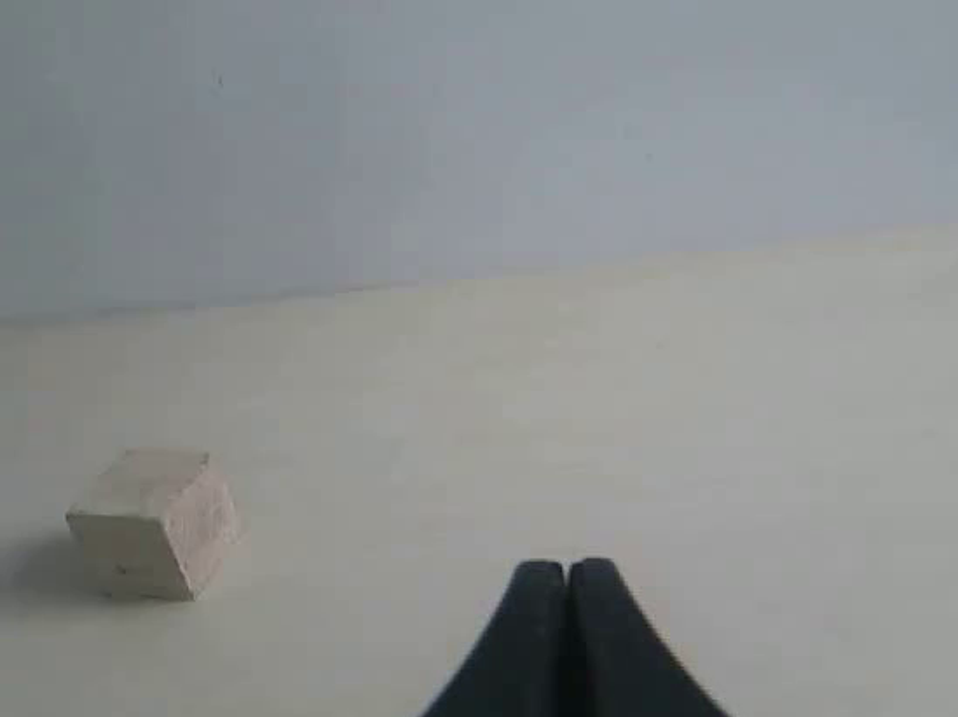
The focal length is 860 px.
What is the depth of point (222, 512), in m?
0.427
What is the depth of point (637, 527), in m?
0.422
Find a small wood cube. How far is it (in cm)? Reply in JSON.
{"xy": [156, 522], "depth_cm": 38.5}
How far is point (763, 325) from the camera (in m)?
0.584
